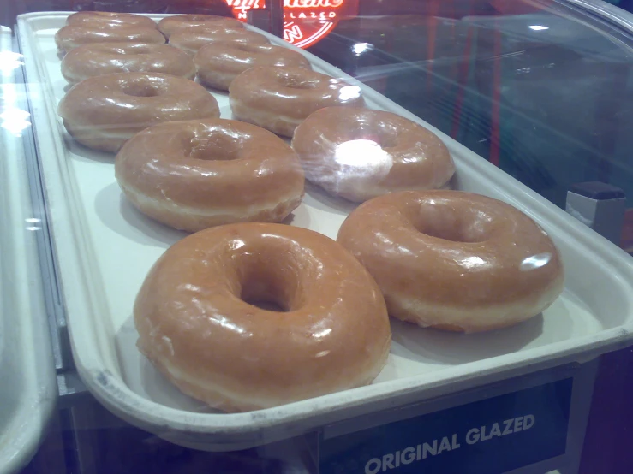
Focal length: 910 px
width of the glazed donut at 252,336 ... 9.3 cm.
the glazed donut at 252,336 z distance from camera ... 32.0 cm.
